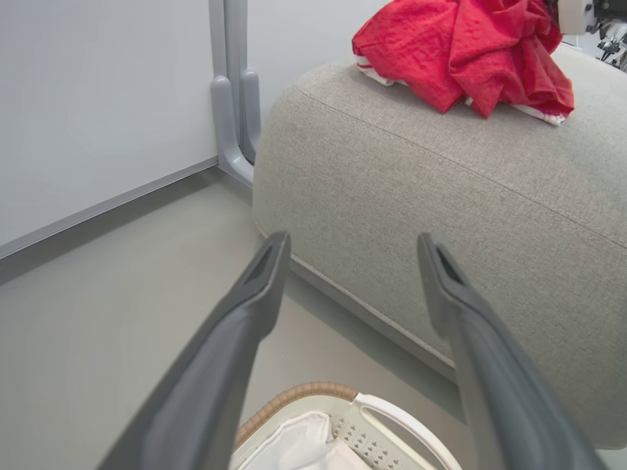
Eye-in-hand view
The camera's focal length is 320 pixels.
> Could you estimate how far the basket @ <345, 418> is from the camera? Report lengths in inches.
About 11.8in
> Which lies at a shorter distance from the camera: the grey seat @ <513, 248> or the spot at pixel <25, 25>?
The grey seat @ <513, 248>
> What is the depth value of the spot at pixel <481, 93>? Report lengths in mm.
About 291mm
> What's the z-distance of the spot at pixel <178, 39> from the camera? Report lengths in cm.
About 47.8cm
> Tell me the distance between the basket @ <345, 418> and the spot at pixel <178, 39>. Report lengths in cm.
About 53.5cm
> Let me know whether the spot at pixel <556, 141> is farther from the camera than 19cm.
Yes
